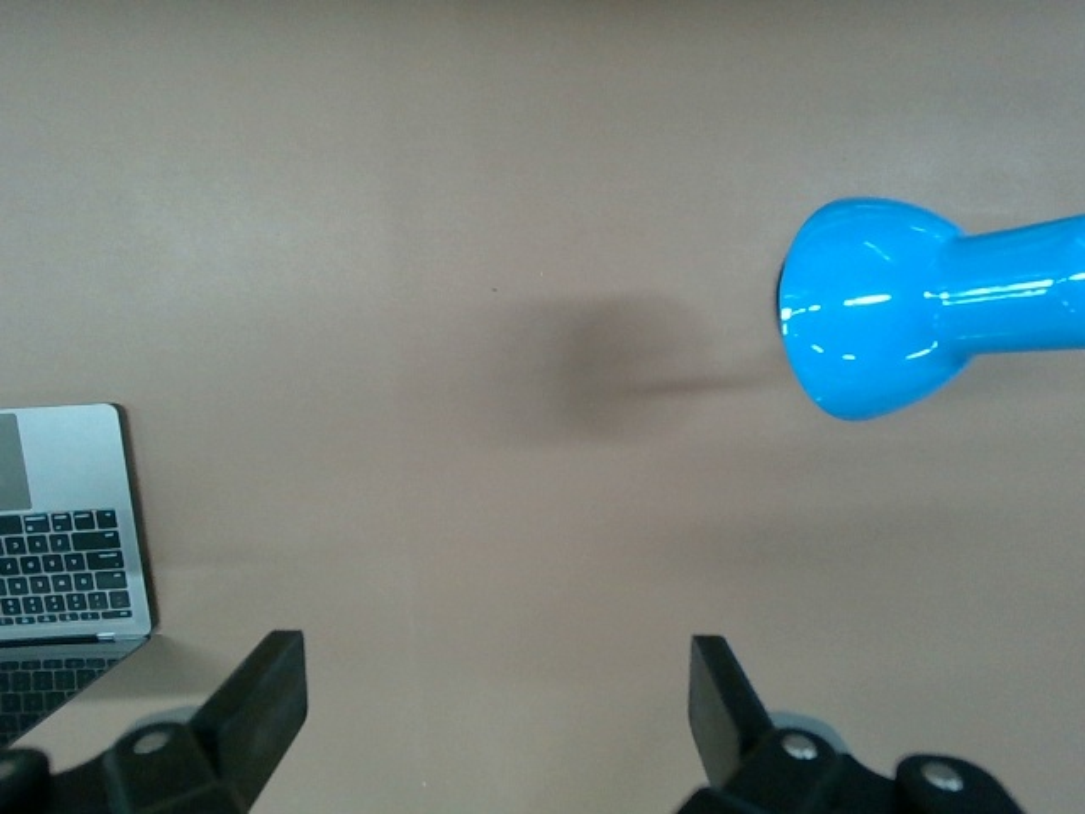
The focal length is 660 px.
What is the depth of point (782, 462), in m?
0.58
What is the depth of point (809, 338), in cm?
33.4
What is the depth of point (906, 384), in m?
0.32
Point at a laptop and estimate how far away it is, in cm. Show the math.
Pixel: (77, 609)
Opposite edges: (77, 406), (77, 692)
Span in pixels = 692 - 406 = 286 px
Real span: about 23.0 cm
Distance = focal length * real span / span in pixels = 660 * 23.0 / 286 = 53.1 cm
